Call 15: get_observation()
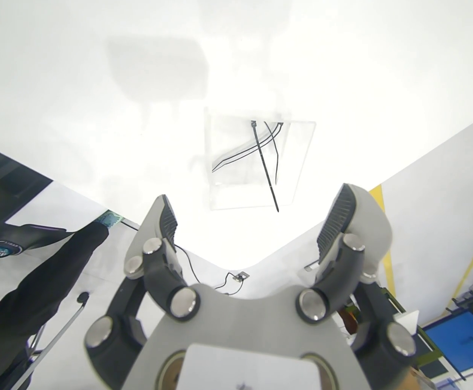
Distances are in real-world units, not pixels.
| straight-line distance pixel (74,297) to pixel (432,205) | 3.08 m |
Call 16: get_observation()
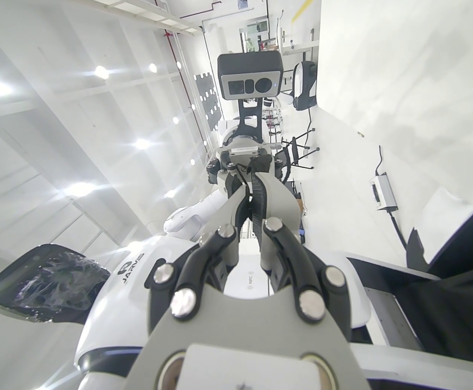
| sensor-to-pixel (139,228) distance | 6.00 m |
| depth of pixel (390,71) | 0.21 m |
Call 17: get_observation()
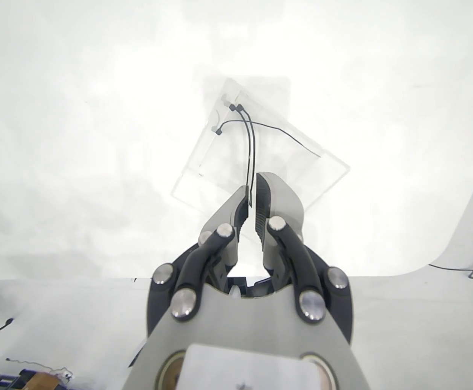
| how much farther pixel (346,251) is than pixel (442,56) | 0.09 m |
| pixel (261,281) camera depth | 0.73 m |
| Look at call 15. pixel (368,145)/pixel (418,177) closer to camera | pixel (368,145) |
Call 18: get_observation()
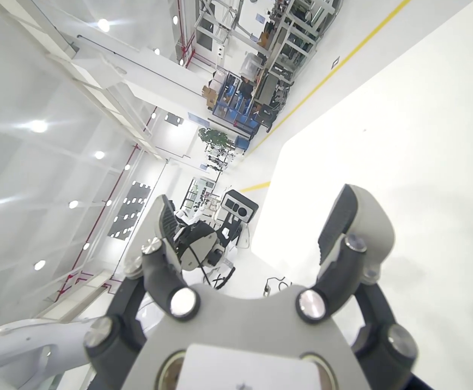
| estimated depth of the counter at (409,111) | 0.29 m |
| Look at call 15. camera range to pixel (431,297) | 3.35 m |
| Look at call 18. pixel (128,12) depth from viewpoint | 5.35 m |
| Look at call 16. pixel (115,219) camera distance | 5.57 m |
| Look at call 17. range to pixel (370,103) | 0.11 m |
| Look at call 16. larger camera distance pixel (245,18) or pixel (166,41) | pixel (166,41) |
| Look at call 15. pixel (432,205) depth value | 1.47 m |
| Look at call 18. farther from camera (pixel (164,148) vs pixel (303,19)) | pixel (164,148) |
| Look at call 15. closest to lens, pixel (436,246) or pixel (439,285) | pixel (436,246) |
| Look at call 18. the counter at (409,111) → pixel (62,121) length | 7.92 m |
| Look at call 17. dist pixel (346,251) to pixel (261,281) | 0.63 m |
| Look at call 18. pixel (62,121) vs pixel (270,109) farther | pixel (62,121) |
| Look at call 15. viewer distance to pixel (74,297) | 1.35 m |
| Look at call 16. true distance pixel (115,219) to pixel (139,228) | 0.73 m |
